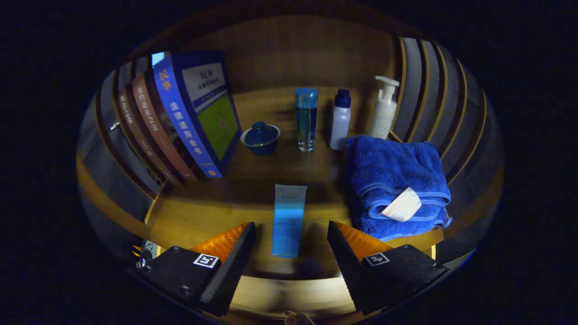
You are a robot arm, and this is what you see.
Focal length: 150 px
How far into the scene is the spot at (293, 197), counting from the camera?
Approximately 21.5 cm.
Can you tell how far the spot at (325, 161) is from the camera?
Approximately 28.4 cm.
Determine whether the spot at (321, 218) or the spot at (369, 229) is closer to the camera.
The spot at (369, 229).
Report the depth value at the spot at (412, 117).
Approximately 22.4 cm.
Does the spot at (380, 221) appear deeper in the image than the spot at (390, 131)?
No.
